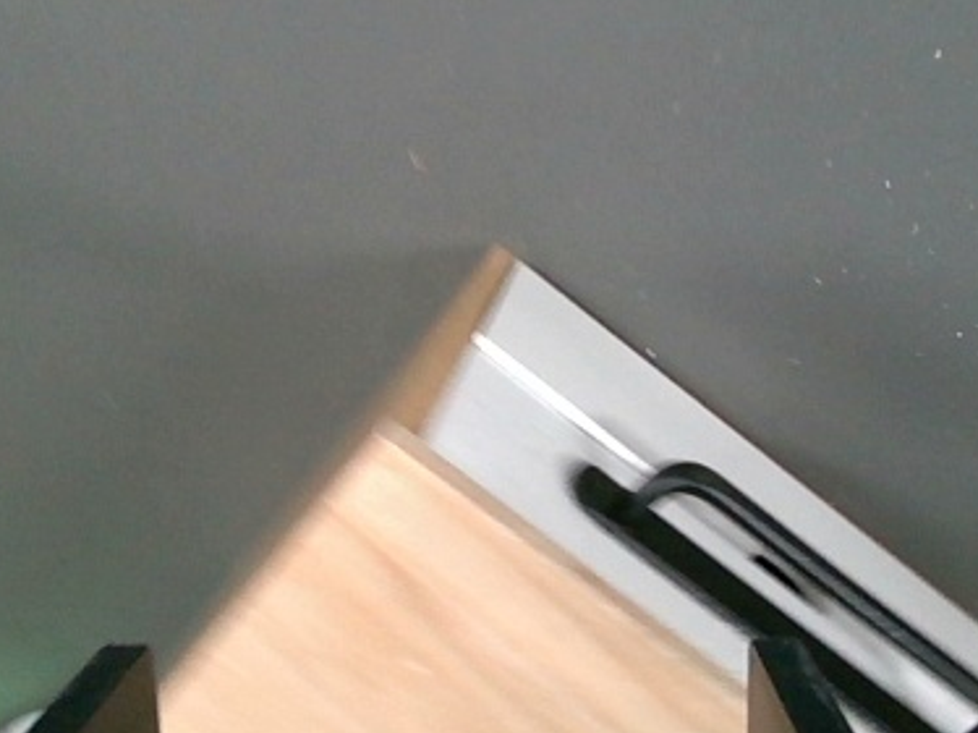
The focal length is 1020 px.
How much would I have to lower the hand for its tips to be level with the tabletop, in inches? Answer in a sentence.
The tips are 13.3 in up.
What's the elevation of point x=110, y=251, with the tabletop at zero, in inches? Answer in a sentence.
It's 0.0 in up.
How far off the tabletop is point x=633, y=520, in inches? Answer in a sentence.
It's 6.5 in up.
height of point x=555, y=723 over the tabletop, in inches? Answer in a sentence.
It's 8.3 in up.
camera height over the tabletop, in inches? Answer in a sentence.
It's 18.4 in up.
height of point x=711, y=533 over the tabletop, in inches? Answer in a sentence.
It's 5.7 in up.
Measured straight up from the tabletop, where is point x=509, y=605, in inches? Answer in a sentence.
Its height is 8.3 in.
